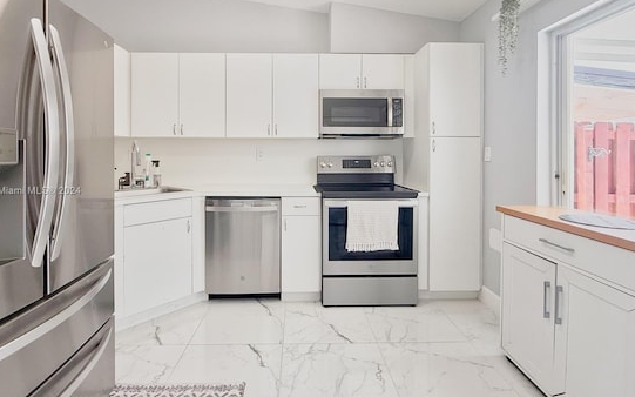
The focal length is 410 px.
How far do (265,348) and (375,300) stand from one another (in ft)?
3.54

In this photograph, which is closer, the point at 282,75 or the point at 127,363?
the point at 127,363

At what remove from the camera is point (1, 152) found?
105 centimetres

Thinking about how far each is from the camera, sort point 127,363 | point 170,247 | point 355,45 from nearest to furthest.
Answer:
1. point 127,363
2. point 170,247
3. point 355,45

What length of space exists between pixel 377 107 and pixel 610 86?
5.45ft

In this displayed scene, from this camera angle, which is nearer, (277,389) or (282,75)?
(277,389)

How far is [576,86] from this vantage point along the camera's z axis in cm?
243

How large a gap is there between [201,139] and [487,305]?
2.81 m

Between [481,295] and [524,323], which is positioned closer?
[524,323]

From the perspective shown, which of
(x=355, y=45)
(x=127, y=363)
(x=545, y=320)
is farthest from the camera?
(x=355, y=45)

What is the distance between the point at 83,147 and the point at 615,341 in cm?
204

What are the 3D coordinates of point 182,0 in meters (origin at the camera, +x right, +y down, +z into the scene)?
(-1.23, -1.80, 3.64)

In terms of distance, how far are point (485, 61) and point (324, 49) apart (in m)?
1.41

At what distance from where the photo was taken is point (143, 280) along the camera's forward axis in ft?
9.12

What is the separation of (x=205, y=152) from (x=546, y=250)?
9.49ft

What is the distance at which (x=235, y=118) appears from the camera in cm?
347

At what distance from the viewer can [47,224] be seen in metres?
1.20

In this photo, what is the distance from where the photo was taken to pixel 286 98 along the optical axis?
137 inches

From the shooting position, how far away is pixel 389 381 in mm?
2102

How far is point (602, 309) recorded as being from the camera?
1545 mm

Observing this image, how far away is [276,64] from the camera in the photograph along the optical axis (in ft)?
11.4

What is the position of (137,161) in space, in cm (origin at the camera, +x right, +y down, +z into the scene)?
(-149, -31, 333)

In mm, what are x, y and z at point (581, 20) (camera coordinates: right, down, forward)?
(1461, -987, 2285)
